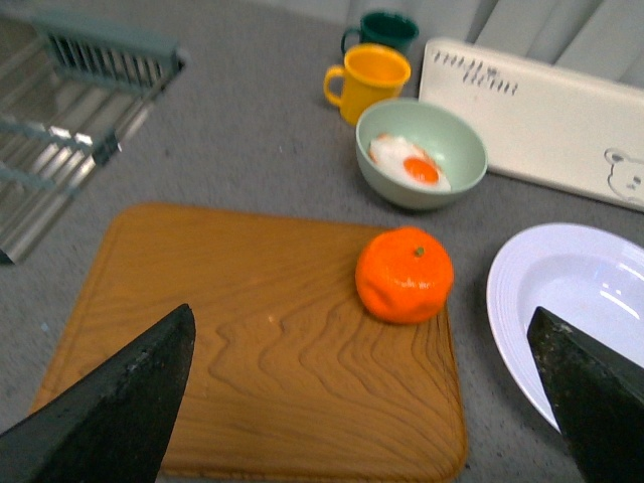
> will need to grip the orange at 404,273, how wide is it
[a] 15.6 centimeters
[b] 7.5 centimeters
[b] 7.5 centimeters
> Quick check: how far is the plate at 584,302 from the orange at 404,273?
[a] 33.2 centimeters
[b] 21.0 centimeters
[b] 21.0 centimeters
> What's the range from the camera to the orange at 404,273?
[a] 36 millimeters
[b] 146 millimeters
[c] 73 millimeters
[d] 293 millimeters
[d] 293 millimeters
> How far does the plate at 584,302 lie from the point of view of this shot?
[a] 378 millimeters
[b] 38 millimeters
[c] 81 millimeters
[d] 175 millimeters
[a] 378 millimeters
